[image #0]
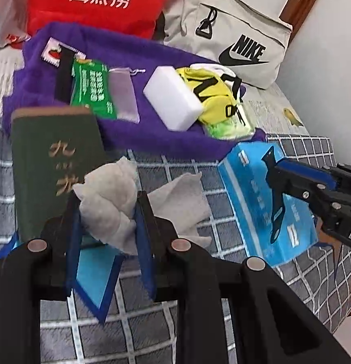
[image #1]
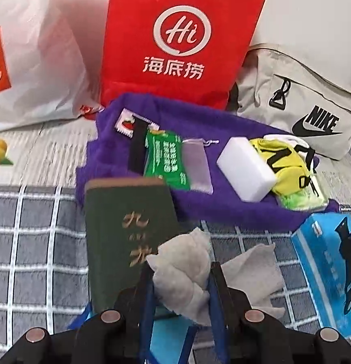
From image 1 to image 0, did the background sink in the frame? No
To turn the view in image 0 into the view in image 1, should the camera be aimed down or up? Up
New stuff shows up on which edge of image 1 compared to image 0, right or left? Left
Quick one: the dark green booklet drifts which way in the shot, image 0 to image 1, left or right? Right
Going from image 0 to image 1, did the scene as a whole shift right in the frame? Yes
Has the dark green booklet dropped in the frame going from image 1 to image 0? No
